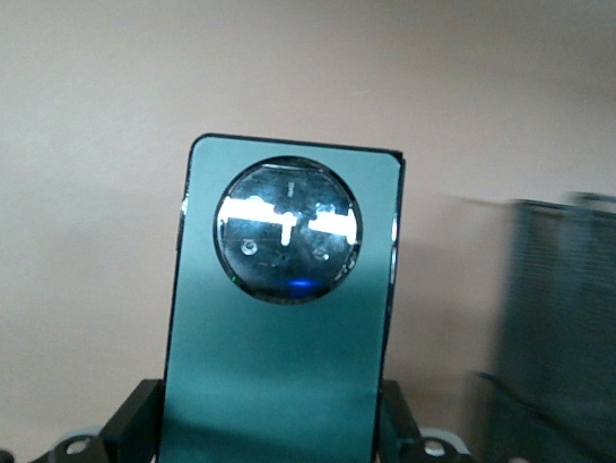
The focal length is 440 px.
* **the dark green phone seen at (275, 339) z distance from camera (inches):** 5
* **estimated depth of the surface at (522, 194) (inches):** 13
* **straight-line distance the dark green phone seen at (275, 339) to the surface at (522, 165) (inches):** 11
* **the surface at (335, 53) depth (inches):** 13
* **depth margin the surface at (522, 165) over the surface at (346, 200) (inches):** 8
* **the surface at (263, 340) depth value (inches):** 5
